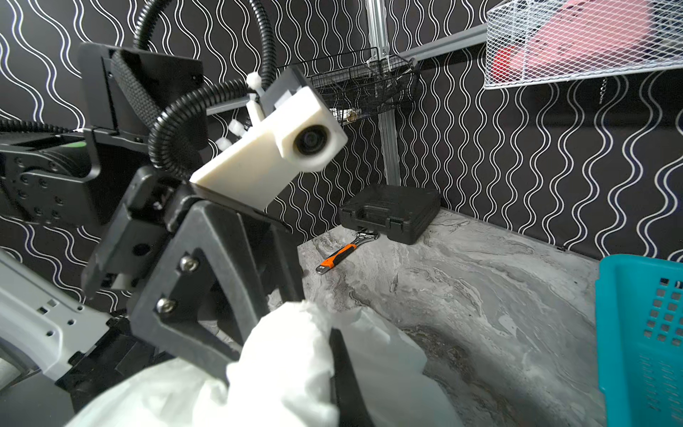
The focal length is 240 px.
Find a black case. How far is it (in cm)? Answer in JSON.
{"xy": [397, 211], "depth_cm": 62.6}
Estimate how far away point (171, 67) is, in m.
0.153
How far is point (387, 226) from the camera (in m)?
0.616
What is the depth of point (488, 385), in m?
0.308
